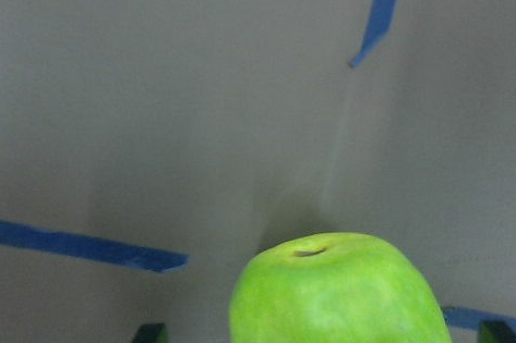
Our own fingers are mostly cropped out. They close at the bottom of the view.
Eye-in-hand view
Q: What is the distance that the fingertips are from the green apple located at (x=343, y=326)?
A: 0.3 in
